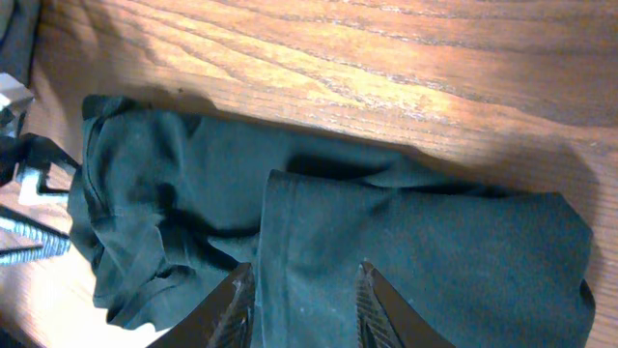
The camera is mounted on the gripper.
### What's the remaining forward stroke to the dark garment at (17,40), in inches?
11.2 inches

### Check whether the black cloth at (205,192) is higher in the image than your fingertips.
yes

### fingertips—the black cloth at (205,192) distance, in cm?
18.5 centimeters

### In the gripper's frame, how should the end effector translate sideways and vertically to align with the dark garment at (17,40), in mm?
307 millimeters to the left and 62 millimeters up

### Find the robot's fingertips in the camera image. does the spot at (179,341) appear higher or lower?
lower

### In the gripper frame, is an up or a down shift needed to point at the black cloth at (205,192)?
down

